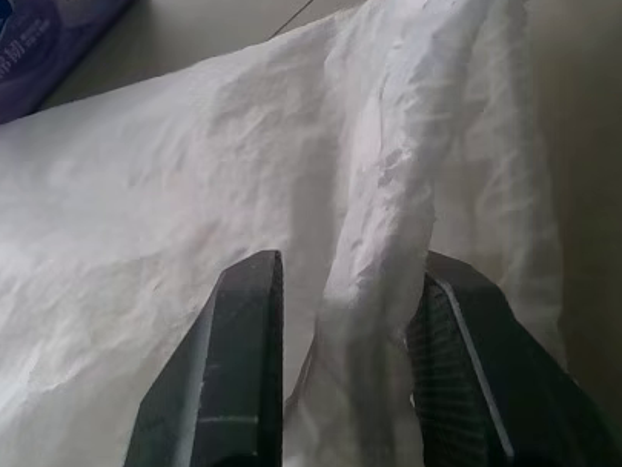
### Estimate depth: pixel x=373, y=266. Answer in inches. Answer in JSON.
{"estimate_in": 3}

### Distance of pixel x=56, y=45 from the lens in inches? Answer in JSON.
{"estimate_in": 12}

### Report the depth value at pixel x=17, y=186. Answer in inches. Answer in JSON.
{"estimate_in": 9}

